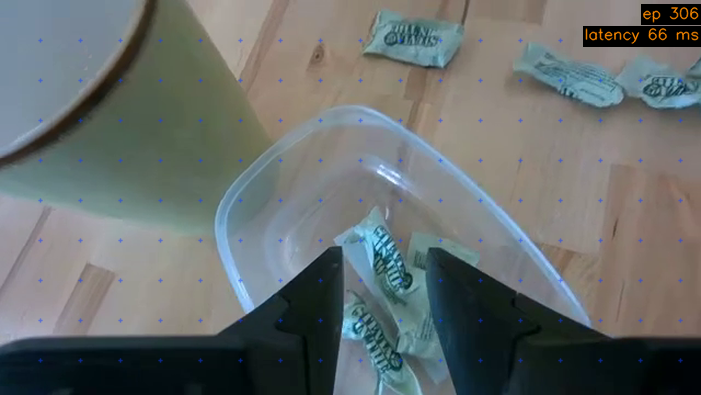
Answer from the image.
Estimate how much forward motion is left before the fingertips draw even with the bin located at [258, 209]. 7.8 cm.
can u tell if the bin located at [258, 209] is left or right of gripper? Left.
